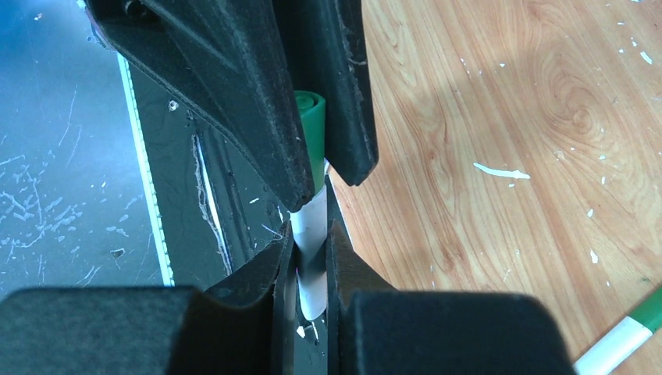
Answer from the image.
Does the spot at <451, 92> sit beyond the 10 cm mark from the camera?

Yes

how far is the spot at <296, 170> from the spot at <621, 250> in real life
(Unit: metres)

About 0.216 m

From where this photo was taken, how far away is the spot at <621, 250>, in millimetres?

About 193 mm

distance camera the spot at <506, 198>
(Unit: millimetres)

About 214 mm

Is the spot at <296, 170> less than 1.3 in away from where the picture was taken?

No

